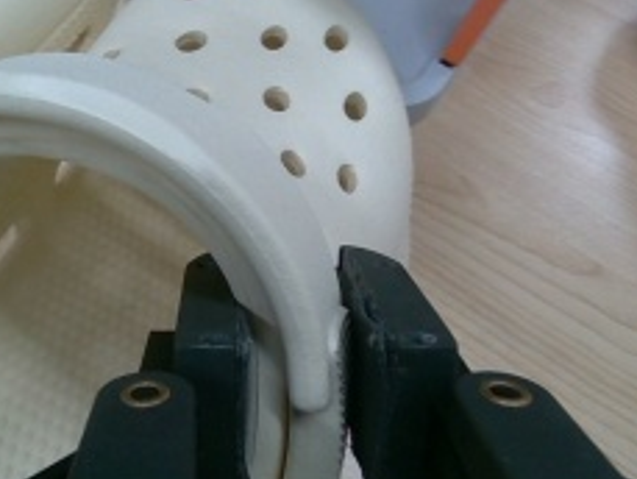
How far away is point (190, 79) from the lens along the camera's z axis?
123mm

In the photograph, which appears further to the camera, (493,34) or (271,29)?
(493,34)

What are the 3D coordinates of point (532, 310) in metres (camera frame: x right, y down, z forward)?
(0.067, 0.023, 0.202)

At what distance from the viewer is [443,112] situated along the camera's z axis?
0.233 meters

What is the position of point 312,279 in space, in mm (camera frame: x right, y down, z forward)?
(-1, 5, 81)

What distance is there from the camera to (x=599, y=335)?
20.2 cm

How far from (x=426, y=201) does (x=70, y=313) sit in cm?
12.5

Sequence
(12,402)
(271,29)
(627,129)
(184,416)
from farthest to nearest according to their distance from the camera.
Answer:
(627,129)
(271,29)
(12,402)
(184,416)

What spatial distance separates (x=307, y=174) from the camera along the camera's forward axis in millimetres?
121

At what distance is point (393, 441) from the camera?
0.077 meters

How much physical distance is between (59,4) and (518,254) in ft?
0.532

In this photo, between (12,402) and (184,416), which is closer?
(184,416)

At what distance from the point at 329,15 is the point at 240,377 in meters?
0.115

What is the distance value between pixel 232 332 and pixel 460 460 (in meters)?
0.031

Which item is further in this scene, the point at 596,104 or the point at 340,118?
the point at 596,104

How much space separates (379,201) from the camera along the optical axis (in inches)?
5.35

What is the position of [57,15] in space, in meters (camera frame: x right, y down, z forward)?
(-0.073, -0.063, 0.164)

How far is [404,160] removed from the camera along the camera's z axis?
0.508 ft

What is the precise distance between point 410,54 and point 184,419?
0.625 feet

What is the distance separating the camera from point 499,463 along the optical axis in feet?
0.200

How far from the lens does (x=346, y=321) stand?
0.284ft

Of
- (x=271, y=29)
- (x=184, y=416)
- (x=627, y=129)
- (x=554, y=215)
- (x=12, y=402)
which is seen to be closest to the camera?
(x=184, y=416)
